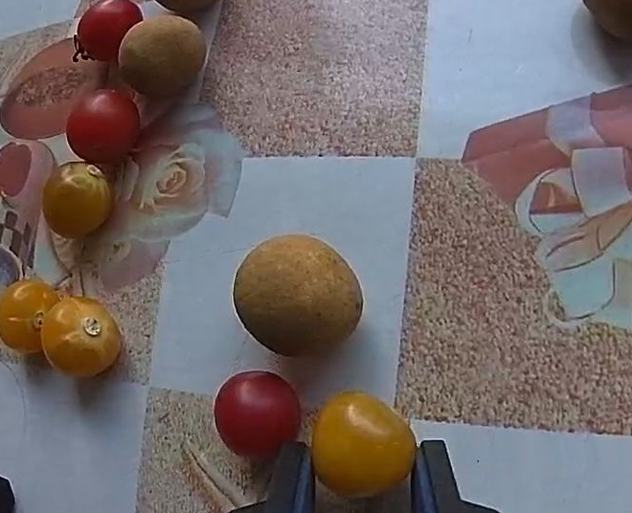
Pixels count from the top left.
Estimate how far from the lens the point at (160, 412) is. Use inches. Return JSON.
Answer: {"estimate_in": 5}
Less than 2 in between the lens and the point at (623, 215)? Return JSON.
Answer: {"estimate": false}
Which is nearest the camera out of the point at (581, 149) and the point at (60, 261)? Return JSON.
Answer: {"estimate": "point at (581, 149)"}
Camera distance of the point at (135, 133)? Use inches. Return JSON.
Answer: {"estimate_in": 6}
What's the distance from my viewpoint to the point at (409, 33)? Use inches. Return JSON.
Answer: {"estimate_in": 6}
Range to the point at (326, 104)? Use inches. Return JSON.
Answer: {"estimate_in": 6}
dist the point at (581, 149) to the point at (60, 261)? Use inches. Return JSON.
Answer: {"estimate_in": 6}
